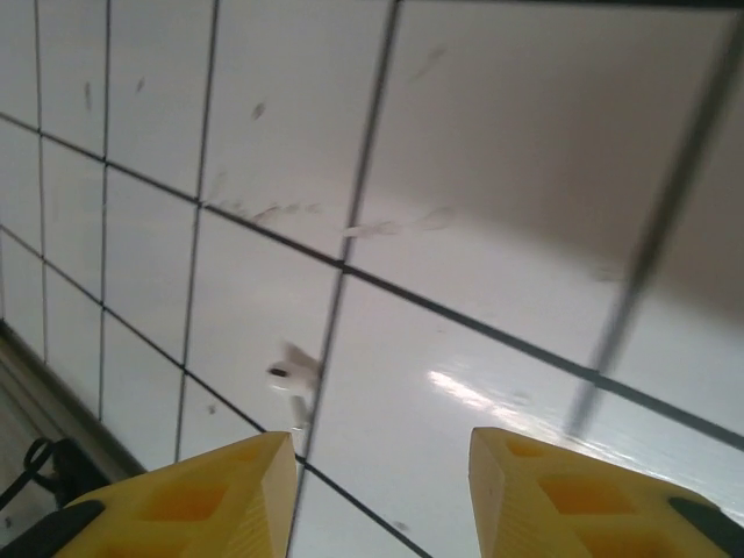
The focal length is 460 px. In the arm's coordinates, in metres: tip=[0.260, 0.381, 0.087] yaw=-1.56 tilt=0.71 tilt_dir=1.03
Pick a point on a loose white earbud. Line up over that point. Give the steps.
Loose white earbud: pixel (291, 377)
Spot straight below the gripper: (511, 365)
Error right in the picture ≈ -0.093 m
Error up in the picture ≈ -0.018 m
Picture right, in the arm's axes = (cos(yaw), sin(yaw)) = (cos(-1.56), sin(-1.56)) = (0.011, -1.000)
Picture up, in the arm's axes = (-sin(yaw), cos(yaw)) = (1.000, 0.011)
Move = error right · picture right + error up · picture up = -0.093 · (0.011, -1.000) + (-0.018) · (1.000, 0.011) = (-0.019, 0.093) m
Target = tip + move = (0.260, 0.381) + (-0.019, 0.093) = (0.241, 0.474) m
Length of the move = √((-0.019)² + 0.093²) = 0.095 m
Lined up already (within 0.02 m)? 0.095 ≥ 0.02, so no
